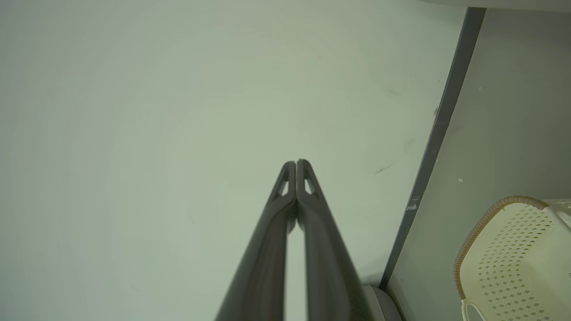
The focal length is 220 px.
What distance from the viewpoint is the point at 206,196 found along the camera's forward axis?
67.6 cm

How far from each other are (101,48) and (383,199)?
0.86 metres

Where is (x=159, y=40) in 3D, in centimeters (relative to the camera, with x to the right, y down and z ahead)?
(-24.8, -22.8, 42.0)

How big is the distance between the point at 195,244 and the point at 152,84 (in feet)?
1.90

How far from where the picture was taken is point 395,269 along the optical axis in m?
1.03

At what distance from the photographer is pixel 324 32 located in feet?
1.46

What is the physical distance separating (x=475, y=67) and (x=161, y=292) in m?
1.38

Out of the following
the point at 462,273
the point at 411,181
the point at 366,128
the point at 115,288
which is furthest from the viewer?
the point at 115,288

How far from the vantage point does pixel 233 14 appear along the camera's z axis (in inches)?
16.06

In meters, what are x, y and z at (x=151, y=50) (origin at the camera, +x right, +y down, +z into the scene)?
(-0.268, -0.213, 0.427)

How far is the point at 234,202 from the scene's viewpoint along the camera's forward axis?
0.71 meters

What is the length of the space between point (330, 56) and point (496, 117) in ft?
1.25

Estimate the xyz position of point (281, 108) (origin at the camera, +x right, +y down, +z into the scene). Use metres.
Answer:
(-0.012, -0.121, 0.533)

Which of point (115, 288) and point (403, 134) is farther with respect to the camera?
point (115, 288)

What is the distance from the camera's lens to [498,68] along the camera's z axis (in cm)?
44.1

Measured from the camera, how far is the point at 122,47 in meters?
0.41

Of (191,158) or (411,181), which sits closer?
(191,158)

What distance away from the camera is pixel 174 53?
437 millimetres

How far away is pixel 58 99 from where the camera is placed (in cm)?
45.4

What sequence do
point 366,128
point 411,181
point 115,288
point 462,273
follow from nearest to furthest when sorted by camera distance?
point 462,273, point 366,128, point 411,181, point 115,288

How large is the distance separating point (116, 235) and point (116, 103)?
0.49 meters

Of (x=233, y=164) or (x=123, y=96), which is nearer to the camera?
(x=123, y=96)

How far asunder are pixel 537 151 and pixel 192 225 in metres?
0.89
